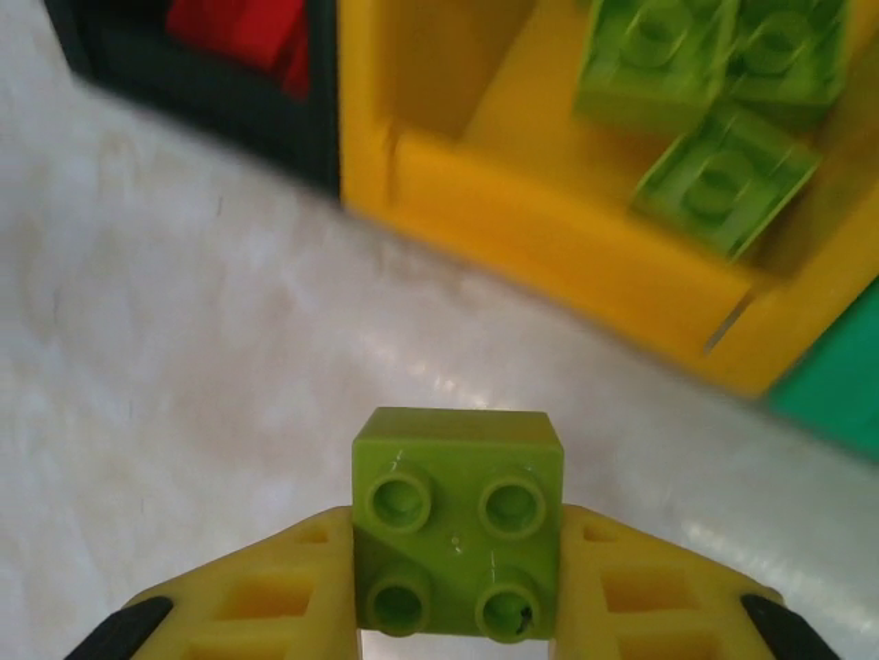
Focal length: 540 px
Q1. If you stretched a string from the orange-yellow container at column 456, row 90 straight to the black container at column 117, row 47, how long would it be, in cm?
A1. The distance of the orange-yellow container at column 456, row 90 from the black container at column 117, row 47 is about 11.2 cm.

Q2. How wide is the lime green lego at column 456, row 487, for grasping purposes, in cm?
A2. A grasp on the lime green lego at column 456, row 487 requires a jaw opening of about 3.1 cm.

